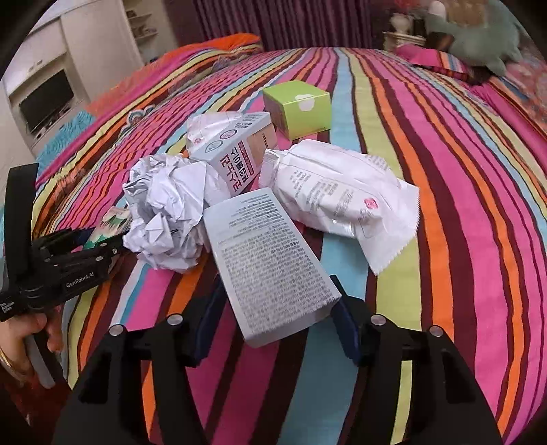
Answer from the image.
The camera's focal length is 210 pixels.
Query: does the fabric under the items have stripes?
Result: Yes, it has stripes in many colours.
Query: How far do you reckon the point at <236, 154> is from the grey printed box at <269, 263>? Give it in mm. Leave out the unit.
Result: 102
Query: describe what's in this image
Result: A black gripper is at the edge of a multicoloured striped cloth holding a pile of small cartons and crumpled white paper or packaging.
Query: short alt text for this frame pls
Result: Cartons and crumpled packaging on striped cloth
